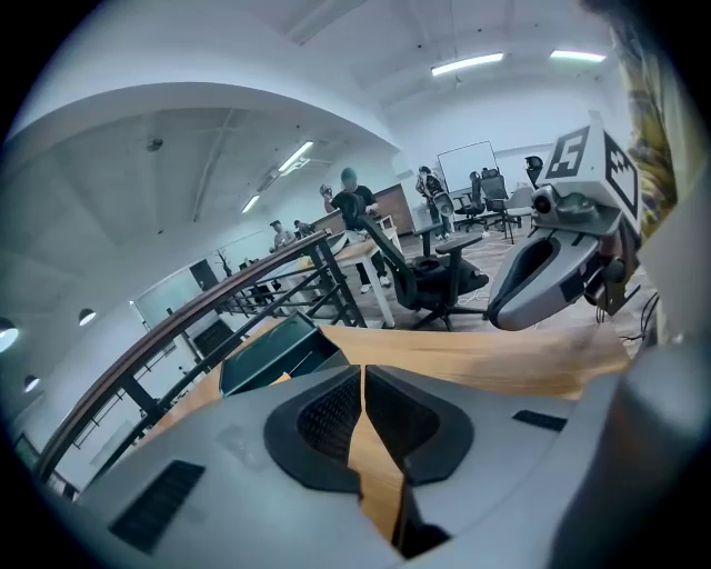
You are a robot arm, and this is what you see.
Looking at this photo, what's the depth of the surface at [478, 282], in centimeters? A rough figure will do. Looks like 85 cm.
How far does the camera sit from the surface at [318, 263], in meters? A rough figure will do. Depth: 1.29 m.
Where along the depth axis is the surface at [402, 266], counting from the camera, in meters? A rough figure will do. Its depth is about 0.91 m.
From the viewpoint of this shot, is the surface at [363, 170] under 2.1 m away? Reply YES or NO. NO
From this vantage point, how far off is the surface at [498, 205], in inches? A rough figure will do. Depth: 86 in.
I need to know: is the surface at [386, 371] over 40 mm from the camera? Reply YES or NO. YES
